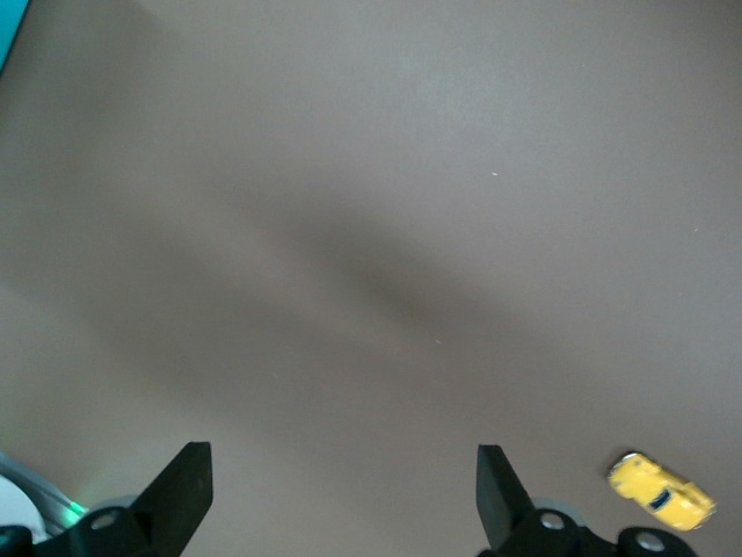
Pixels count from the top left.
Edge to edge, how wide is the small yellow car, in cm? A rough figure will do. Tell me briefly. Something like 5 centimetres.
